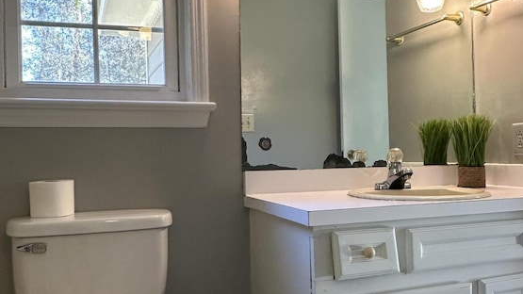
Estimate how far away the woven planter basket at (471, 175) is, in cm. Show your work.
Opposite edges: (457, 177), (486, 177)
Actual span ≈ 10.9 cm
Span in pixels = 486 - 457 = 29 px
Focal length ≈ 500 px
Distance from the camera = focal length × actual span / span in pixels = 500 × 10.9 / 29 = 187.9 cm
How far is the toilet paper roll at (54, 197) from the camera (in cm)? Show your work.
Opposite edges: (28, 198), (74, 198)
Actual span ≈ 13.3 cm
Span in pixels = 74 - 28 = 46 px
Distance from the camera = focal length × actual span / span in pixels = 500 × 13.3 / 46 = 144.6 cm
